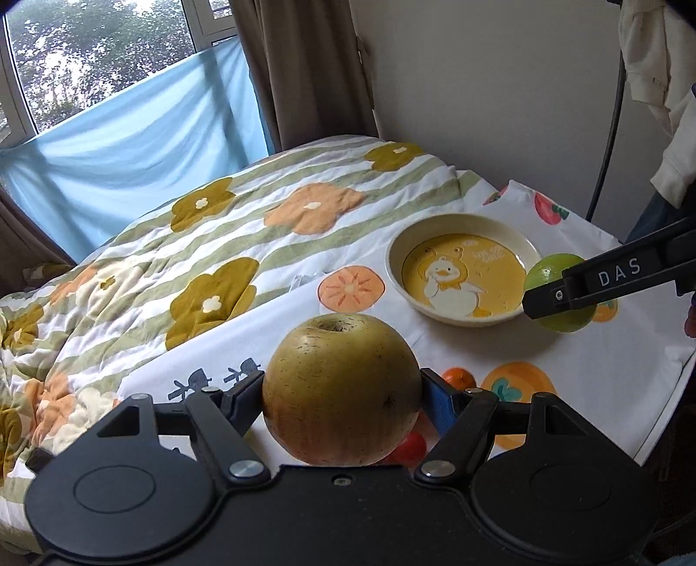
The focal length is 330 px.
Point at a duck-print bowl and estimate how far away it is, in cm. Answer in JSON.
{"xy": [463, 279], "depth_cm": 37.9}
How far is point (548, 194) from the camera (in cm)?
83.8
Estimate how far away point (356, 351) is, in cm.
11.4
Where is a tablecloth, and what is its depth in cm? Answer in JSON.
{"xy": [618, 353], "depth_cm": 26.7}
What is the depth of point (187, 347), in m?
0.387
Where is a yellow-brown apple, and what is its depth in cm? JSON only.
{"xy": [342, 390], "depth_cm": 10.7}
